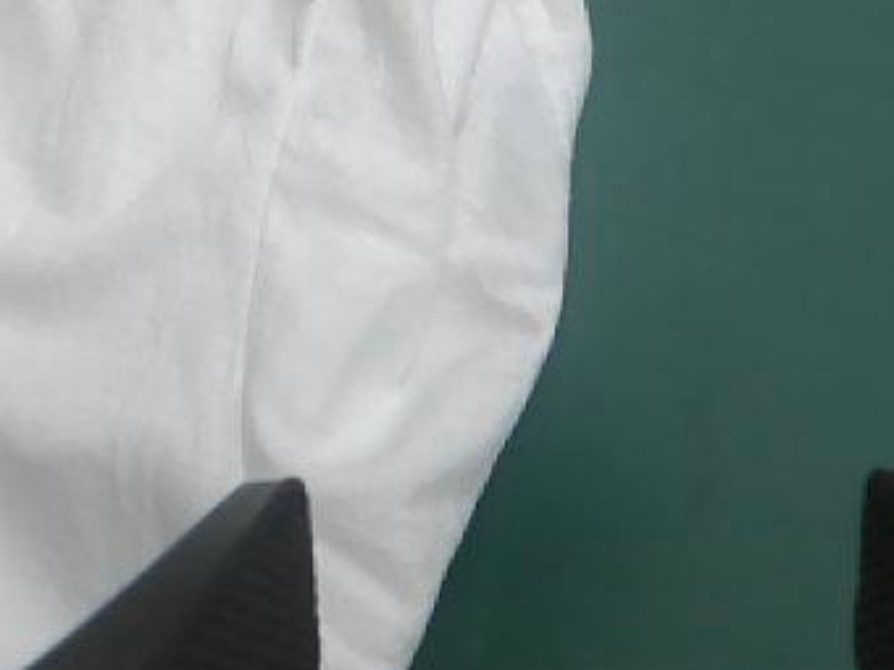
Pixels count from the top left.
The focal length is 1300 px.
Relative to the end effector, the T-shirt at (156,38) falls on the left.
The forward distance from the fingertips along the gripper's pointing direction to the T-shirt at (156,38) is 19.4 centimetres.
